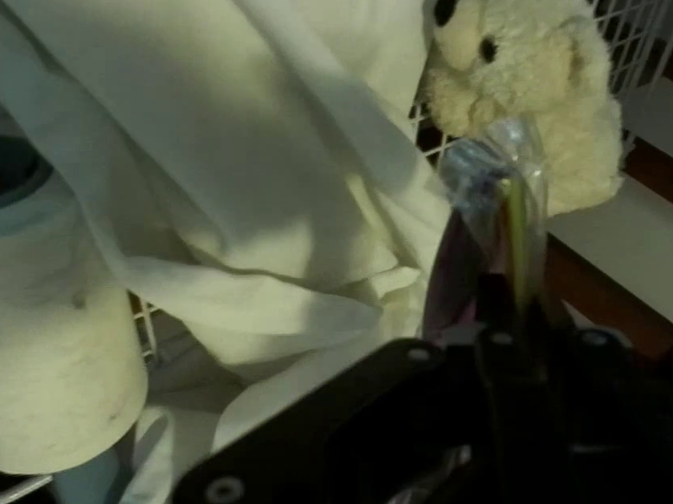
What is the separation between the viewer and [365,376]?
0.365ft

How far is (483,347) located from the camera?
121 mm

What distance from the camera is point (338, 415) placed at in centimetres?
10.0

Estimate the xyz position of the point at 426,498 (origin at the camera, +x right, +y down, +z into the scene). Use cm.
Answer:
(1.3, 3.7, 8.6)

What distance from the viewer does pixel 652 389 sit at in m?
0.096

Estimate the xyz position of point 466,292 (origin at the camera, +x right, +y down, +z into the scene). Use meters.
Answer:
(0.038, 0.012, 0.169)

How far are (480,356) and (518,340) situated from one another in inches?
0.44

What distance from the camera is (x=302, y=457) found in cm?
9.2

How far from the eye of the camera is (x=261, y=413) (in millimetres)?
250

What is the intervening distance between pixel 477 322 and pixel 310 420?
2.27 inches

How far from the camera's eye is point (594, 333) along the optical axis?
0.404 feet

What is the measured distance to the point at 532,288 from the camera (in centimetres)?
14.7

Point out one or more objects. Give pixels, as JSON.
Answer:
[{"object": "white roll", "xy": [15, 326]}]
